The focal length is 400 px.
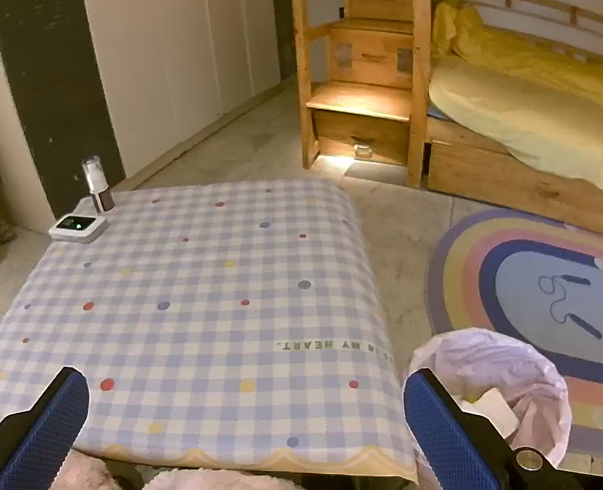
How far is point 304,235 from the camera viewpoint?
537 mm

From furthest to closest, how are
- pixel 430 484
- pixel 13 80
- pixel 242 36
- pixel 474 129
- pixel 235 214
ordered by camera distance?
pixel 242 36, pixel 474 129, pixel 13 80, pixel 235 214, pixel 430 484

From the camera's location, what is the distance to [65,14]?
1013mm

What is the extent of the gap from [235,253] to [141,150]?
1.273 meters

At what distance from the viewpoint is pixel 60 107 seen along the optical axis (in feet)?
3.685

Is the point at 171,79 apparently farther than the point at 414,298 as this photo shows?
Yes

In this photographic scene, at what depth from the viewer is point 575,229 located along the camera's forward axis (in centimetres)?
127.2

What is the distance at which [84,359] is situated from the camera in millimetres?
365

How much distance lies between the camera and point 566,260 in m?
1.136

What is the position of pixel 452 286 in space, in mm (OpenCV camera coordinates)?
(425, 111, 1066)

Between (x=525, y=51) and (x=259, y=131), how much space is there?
64.73 inches

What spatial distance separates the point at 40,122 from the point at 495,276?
149.1 cm

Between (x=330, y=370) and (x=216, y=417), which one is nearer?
(x=216, y=417)

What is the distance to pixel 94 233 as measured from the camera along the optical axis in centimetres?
54.4

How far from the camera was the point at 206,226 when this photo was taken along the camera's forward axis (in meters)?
0.564

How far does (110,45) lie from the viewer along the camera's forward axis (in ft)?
4.079

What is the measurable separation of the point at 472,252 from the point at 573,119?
28.60 inches

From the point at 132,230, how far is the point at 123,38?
1.149 m

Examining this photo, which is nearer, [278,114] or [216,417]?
[216,417]

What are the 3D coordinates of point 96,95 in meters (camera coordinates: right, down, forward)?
(-0.729, -0.559, 1.257)

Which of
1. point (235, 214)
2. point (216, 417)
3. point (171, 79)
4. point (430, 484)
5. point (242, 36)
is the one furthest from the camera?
point (242, 36)

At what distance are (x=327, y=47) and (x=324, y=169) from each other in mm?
572

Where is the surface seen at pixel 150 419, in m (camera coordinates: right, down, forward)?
(-0.130, 0.154, 0.314)
